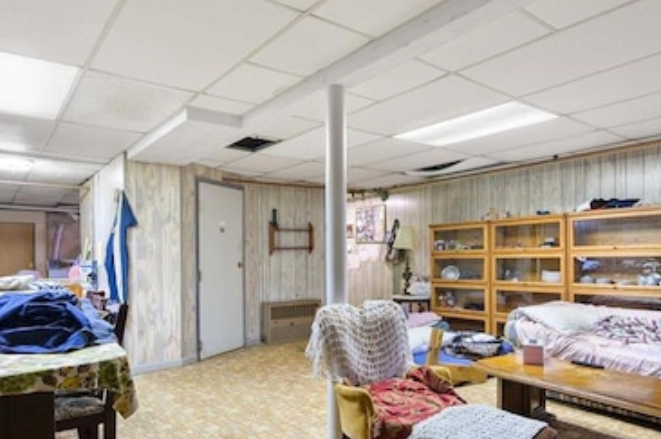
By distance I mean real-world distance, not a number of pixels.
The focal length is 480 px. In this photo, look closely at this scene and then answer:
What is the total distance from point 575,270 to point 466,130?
1986 mm

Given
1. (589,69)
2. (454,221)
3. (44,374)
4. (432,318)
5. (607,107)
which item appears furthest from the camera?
(454,221)

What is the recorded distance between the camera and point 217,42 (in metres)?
2.71

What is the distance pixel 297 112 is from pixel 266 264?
11.8 feet

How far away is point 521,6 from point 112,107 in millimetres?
2949

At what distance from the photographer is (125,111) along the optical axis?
3.92m

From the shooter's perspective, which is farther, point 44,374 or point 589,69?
point 589,69

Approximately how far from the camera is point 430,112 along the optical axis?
3.84 m

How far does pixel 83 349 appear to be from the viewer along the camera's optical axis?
2.28 meters

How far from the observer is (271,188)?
23.5ft

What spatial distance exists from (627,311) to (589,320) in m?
0.47

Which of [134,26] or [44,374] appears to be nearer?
[44,374]

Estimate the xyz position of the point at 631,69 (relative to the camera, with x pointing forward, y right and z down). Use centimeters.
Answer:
(292, 185, -91)

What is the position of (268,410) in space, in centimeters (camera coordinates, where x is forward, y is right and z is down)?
(367, -48, 150)

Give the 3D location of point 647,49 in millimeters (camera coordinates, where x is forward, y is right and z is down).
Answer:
(2638, 1762, -930)

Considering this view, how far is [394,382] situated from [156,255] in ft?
11.7

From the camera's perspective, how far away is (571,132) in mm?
4359

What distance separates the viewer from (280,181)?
702cm

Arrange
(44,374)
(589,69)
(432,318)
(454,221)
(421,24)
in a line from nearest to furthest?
(44,374)
(421,24)
(589,69)
(432,318)
(454,221)

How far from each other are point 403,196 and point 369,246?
103 centimetres

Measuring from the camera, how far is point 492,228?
19.0ft

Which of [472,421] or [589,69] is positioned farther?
[589,69]

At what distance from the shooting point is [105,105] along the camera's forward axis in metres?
3.79
